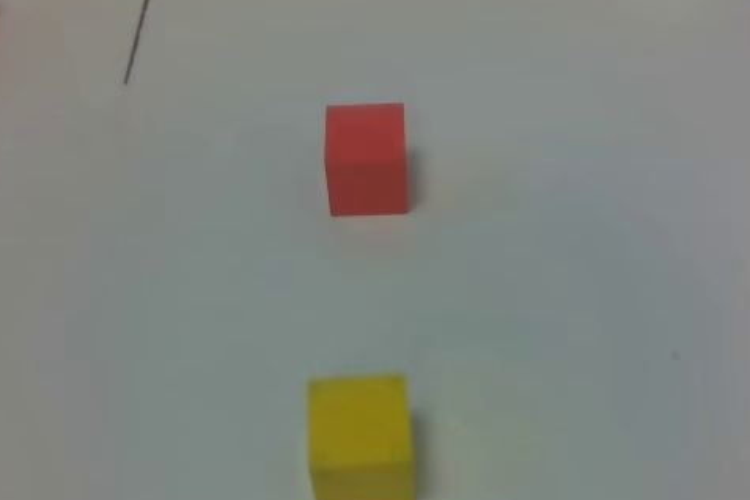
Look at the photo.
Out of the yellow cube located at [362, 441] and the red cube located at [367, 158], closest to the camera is the yellow cube.
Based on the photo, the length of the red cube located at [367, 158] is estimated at 5.5 centimeters.
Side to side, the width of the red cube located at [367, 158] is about 3.9 centimeters.
